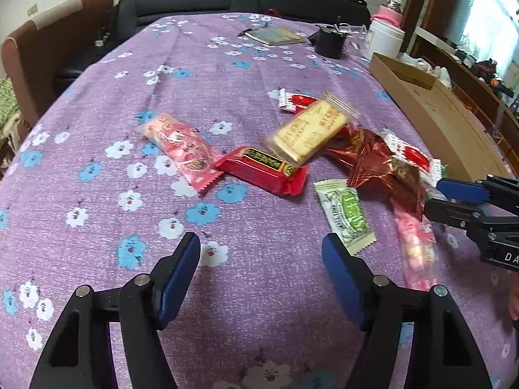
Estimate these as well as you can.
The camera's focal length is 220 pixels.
Input: With left and right reversed by mistake, which of the red-and-white packet located at (177,139) or the dark red packet located at (259,168) would be picked as 'the one on the right'?
Output: The red-and-white packet.
Input: Which way in the image should the dark red packet located at (259,168) be dragged so it ends up nearer the red-and-white packet located at (177,139), right or left?
Output: Left.
